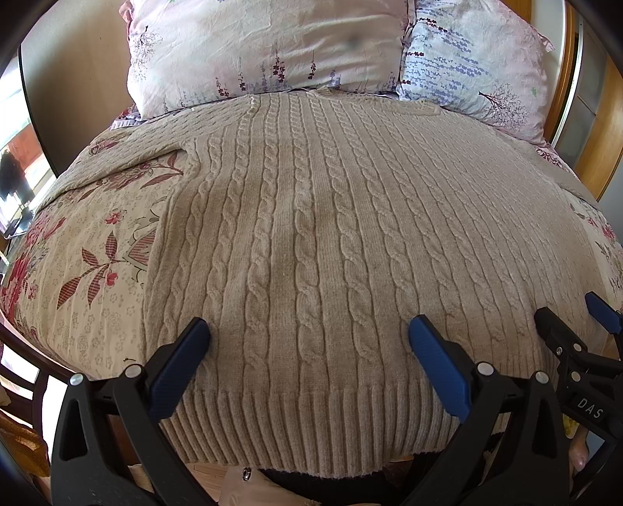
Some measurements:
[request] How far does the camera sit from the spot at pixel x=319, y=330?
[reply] 101 mm
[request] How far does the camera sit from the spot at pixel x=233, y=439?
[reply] 74 mm
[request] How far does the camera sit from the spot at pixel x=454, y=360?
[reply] 66 mm
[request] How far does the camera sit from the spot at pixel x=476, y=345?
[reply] 90 mm
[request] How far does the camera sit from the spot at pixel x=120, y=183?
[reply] 199 mm
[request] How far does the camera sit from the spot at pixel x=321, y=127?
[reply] 236 mm
